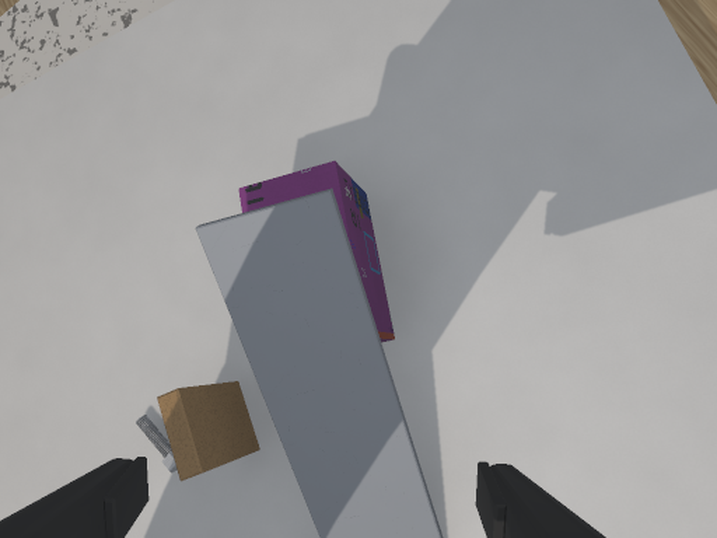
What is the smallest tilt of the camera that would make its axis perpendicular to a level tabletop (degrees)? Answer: 17
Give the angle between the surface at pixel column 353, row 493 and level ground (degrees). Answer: 29
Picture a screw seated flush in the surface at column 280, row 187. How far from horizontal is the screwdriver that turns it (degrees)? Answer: 90
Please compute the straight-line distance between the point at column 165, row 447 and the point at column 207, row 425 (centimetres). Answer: 5.2
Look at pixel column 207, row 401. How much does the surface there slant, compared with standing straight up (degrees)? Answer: 0
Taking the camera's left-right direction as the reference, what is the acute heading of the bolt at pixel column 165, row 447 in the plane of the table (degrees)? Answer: 43
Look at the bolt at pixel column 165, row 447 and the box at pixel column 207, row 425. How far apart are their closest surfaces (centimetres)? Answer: 2.5
